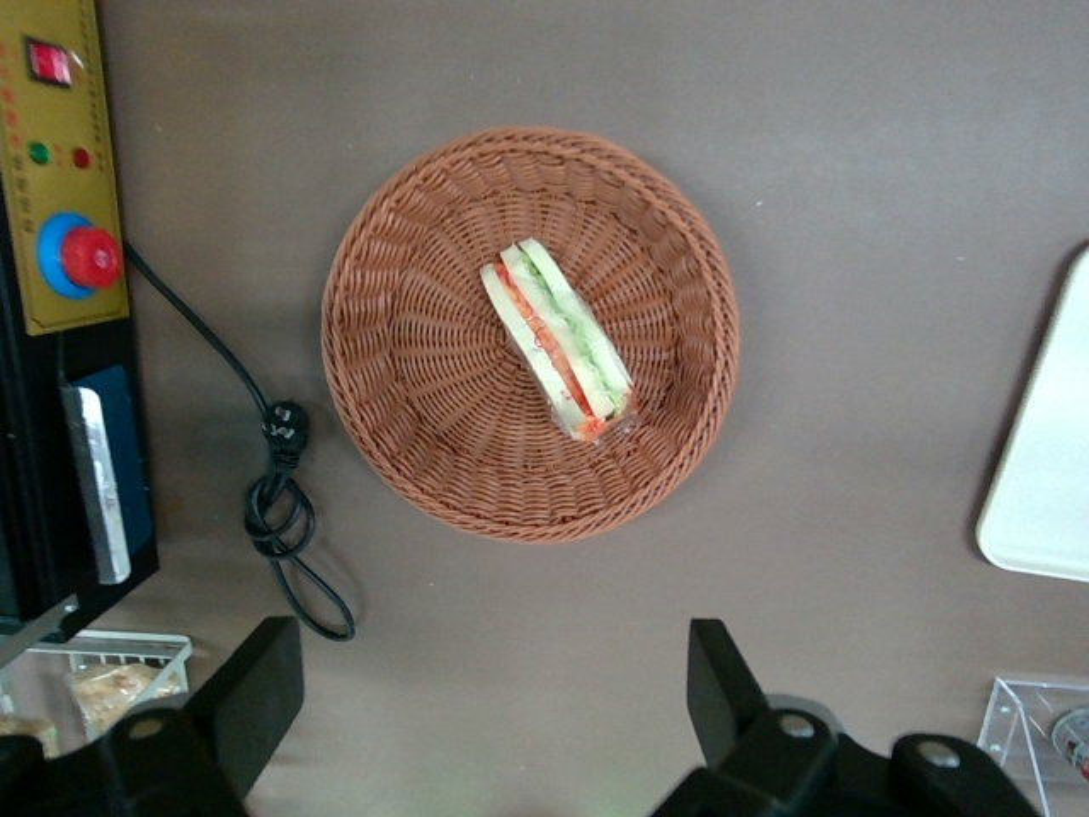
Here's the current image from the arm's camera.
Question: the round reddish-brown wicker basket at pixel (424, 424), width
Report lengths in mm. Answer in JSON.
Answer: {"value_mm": 290}

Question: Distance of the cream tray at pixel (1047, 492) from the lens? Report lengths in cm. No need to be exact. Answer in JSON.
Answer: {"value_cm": 51}

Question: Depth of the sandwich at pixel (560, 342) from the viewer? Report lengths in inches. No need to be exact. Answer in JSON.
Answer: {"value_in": 16}

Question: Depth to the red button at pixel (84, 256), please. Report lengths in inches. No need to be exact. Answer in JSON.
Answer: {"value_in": 17}

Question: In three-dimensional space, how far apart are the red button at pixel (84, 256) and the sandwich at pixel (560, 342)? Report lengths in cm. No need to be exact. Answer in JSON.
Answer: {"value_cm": 33}

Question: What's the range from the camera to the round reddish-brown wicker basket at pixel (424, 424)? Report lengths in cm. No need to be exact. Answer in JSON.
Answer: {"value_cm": 53}

